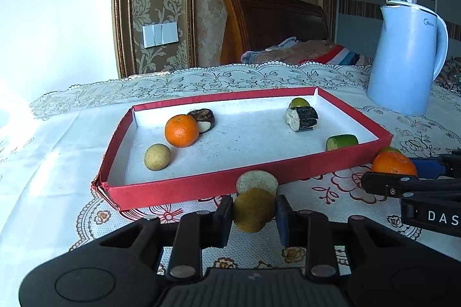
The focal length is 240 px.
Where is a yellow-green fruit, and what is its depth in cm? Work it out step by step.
Location: (157, 156)
Edges: (157, 143), (157, 170)
Span in the image = 170 - 143 = 27 px
Actual span: about 2.9 cm
Distance = focal length * actual span / span in the image = 240 * 2.9 / 27 = 25.8 cm
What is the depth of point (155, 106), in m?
0.335
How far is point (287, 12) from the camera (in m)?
1.611
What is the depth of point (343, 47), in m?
1.892
